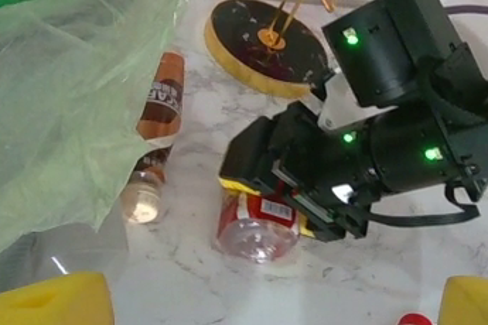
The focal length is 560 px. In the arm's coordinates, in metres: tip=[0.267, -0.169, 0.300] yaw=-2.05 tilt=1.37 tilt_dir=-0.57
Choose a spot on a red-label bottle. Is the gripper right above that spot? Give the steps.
Red-label bottle: at (245, 229)
Where the gripper would land: below the picture
Error right in the picture ≈ 0.082 m
Error up in the picture ≈ 0.207 m
Picture right, in the arm's axes = (cos(yaw), sin(yaw)) = (cos(-2.05), sin(-2.05)) = (-0.461, -0.887)
Picture up, in the arm's axes = (-sin(yaw), cos(yaw)) = (0.887, -0.461)
Move = error right × picture right + error up × picture up = 0.082 × (-0.461, -0.887) + 0.207 × (0.887, -0.461) = (0.146, -0.168) m
Target = tip + move = (0.267, -0.169) + (0.146, -0.168) = (0.413, -0.337) m
Distance to move = √(0.146² + (-0.168)²) = 0.223 m
Lined up (within 0.02 m)? 0.223 ≥ 0.02, so no
